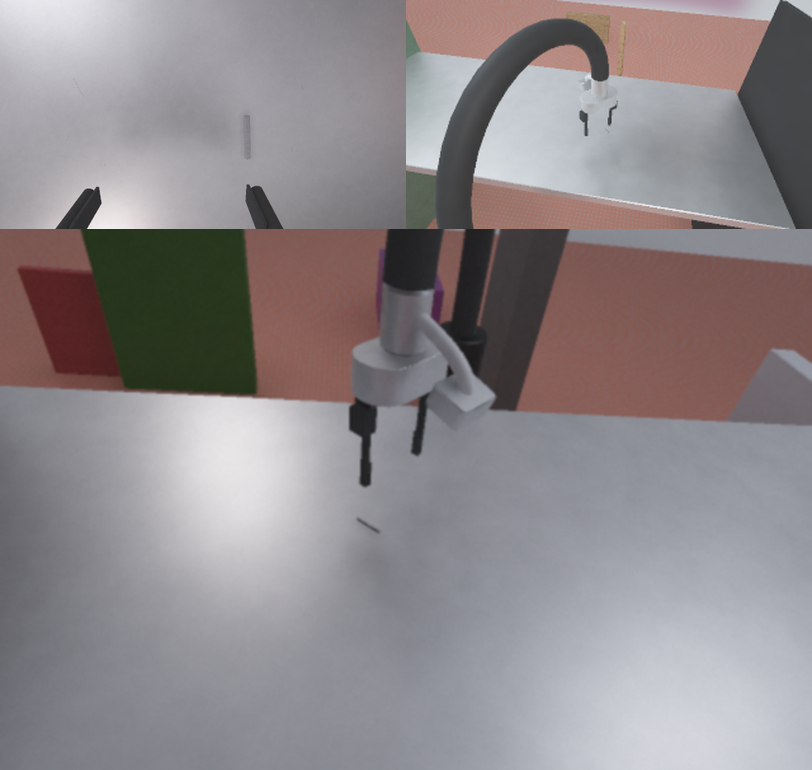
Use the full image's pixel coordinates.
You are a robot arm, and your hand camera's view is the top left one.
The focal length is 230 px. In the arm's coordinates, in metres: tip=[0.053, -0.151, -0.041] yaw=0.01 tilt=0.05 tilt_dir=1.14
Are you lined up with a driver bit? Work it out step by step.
Driver bit: at (247, 137)
Spot straight below the gripper: (175, 160)
Gap right in the picture ~ 0.048 m
Gap up in the picture ~ 0.018 m
Picture right, in the arm's axes = (cos(yaw), sin(yaw)) = (cos(0.01), sin(0.01)) = (1.000, 0.010)
Picture up, in the arm's axes = (-sin(yaw), cos(yaw)) = (-0.010, 1.000)
Move = gap right * picture right + gap up * picture up = 0.048 * (1.000, 0.010) + 0.018 * (-0.010, 1.000) = (0.048, 0.018) m
New position = tip + move = (0.053, -0.151) + (0.048, 0.018) = (0.101, -0.133) m
Length of the move = sqrt(0.048**2 + 0.018**2) = 0.051 m
Lined up (within 0.02 m)? 0.051 >= 0.02, so no
